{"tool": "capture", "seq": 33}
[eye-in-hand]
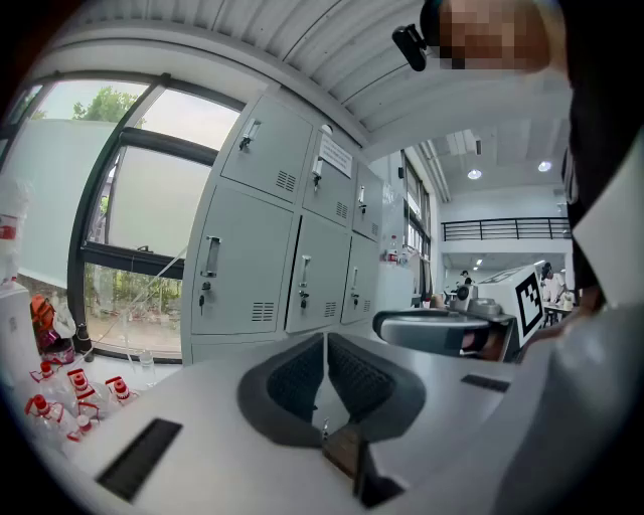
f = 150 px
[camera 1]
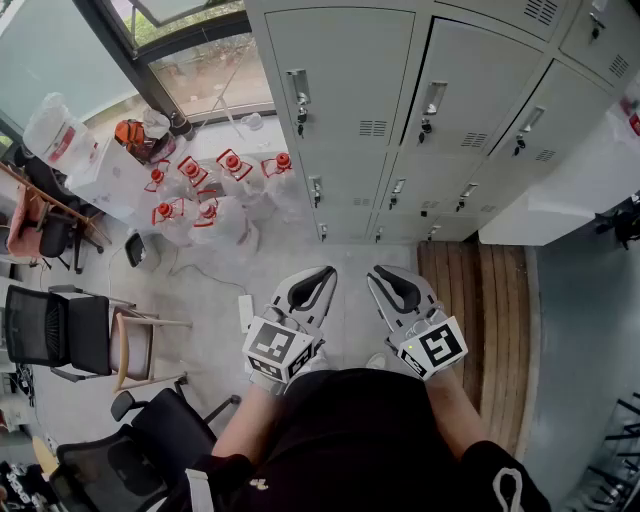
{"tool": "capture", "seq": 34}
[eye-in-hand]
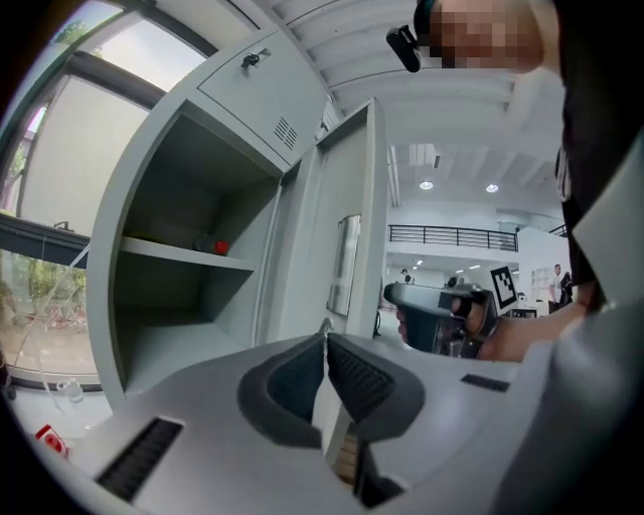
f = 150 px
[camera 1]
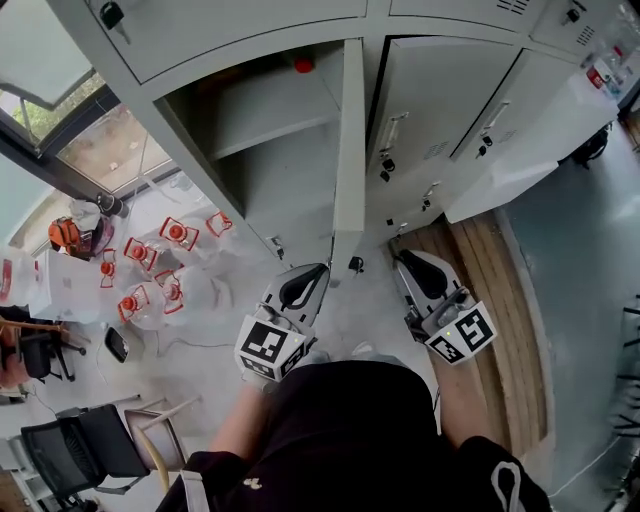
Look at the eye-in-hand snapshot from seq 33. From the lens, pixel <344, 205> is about 69.0 centimeters away.
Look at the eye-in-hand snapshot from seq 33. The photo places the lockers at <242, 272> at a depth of 40.8 centimeters.
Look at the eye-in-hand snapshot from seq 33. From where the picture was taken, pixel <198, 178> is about 85.0 centimeters away.
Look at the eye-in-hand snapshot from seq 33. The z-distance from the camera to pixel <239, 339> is 39.7 centimeters.
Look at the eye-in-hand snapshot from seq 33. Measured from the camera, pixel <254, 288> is 43.2 centimeters away.
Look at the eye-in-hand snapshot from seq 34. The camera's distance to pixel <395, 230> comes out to 653.1 centimeters.
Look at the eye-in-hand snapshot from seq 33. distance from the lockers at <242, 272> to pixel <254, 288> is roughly 6.2 centimeters
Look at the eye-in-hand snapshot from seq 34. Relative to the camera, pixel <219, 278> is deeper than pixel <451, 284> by 19.6 centimeters.
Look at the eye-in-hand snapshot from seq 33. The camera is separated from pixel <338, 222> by 66.3 centimeters.
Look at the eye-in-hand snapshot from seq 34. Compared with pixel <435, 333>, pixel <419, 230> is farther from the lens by 566.0 centimeters.
